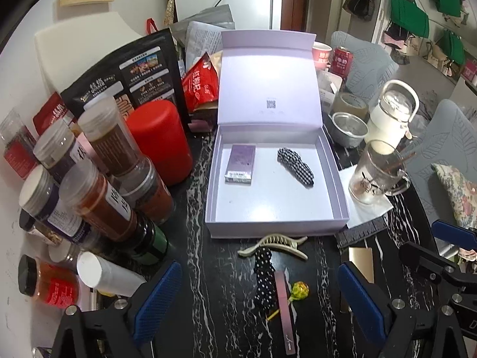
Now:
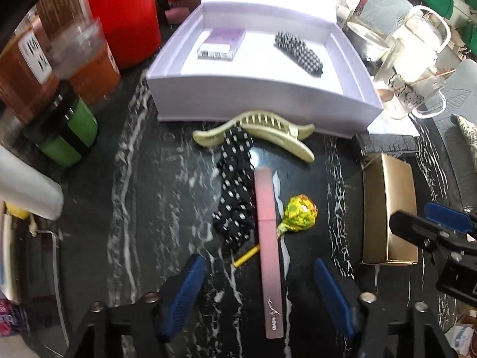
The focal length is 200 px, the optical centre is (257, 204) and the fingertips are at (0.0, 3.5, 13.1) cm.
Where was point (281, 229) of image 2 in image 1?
[290, 300]
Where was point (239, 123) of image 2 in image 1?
[263, 243]
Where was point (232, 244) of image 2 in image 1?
[265, 310]
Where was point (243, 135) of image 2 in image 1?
[266, 253]
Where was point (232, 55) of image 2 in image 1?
[249, 179]
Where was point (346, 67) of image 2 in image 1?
[330, 178]
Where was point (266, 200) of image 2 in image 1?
[281, 287]
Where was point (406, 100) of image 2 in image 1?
[375, 192]
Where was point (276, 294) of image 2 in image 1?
[289, 331]
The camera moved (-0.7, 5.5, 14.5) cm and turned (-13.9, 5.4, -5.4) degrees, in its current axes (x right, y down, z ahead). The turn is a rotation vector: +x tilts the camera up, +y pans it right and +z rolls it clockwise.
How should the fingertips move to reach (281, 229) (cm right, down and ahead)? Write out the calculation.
Match in image 1: (290, 300)
Lens distortion: too large to triangulate
Depth ~ 15.2 cm
Right of the camera = (x - centre x) * depth / focal length = (281 - 257) * 15.2 / 200 = 1.8 cm
Down from the camera = (y - centre y) * depth / focal length = (229 - 204) * 15.2 / 200 = 1.9 cm
Offset = (right, down, depth) - fingertips = (1.8, 1.9, 15.2) - (0.0, 3.5, 13.1) = (1.8, -1.6, 2.1) cm
Between the fingers? no
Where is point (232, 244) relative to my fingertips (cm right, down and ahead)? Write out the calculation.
Match in image 1: (265, 310)
Lens distortion: too large to triangulate
Depth ~ 13.6 cm
Right of the camera = (x - centre x) * depth / focal length = (232 - 257) * 13.6 / 200 = -1.7 cm
Down from the camera = (y - centre y) * depth / focal length = (244 - 204) * 13.6 / 200 = 2.7 cm
Offset = (right, down, depth) - fingertips = (-1.7, 2.7, 13.6) - (0.0, 3.5, 13.1) = (-1.7, -0.8, 0.5) cm
Between the fingers? maybe
